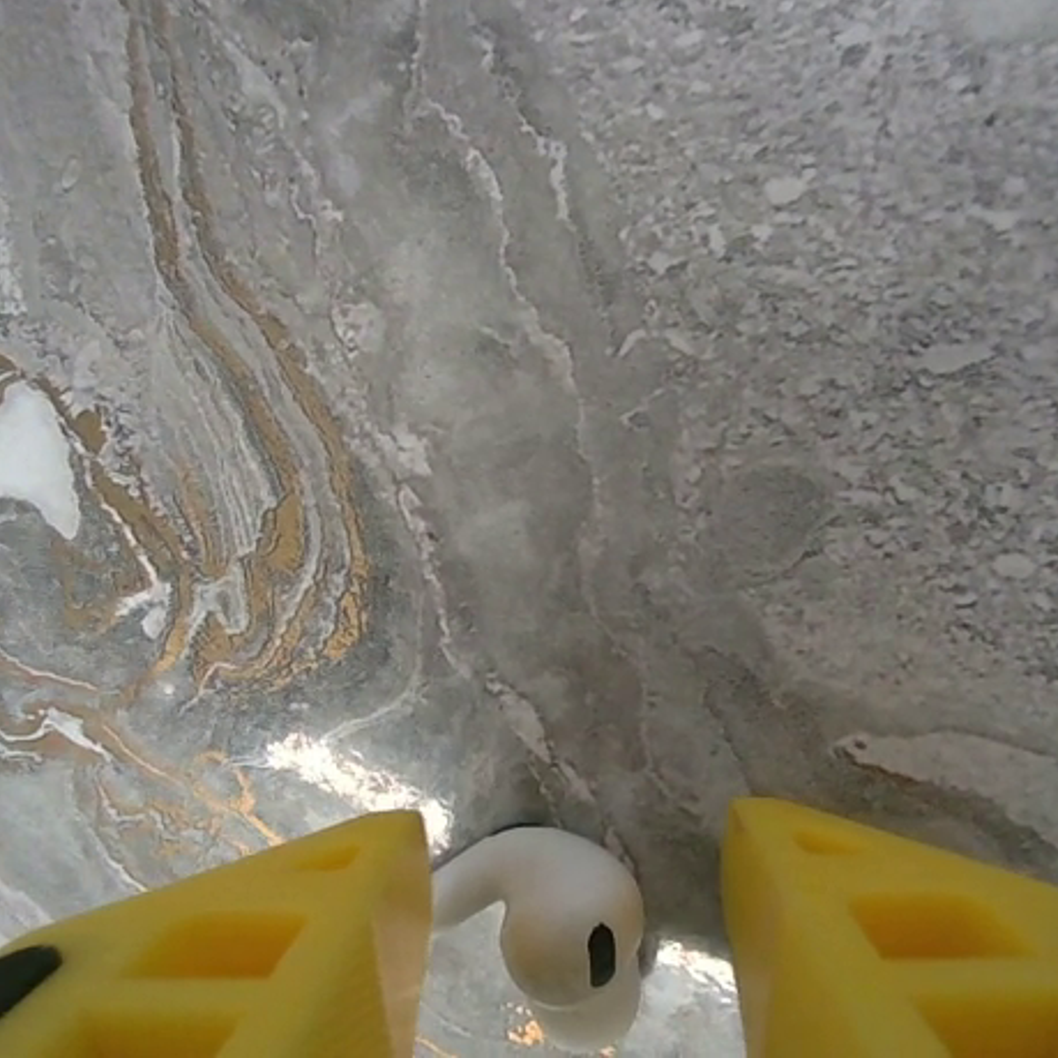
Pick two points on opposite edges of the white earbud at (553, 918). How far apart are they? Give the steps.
Physical size ≈ 2.5 cm
Endpoints: (474, 844), (640, 1001)
Apparent size = √((640 − 474)² + (1001 − 844)²) = 228 px
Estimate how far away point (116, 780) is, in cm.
12.0
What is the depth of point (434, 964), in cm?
10.7
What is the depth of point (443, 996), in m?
0.108
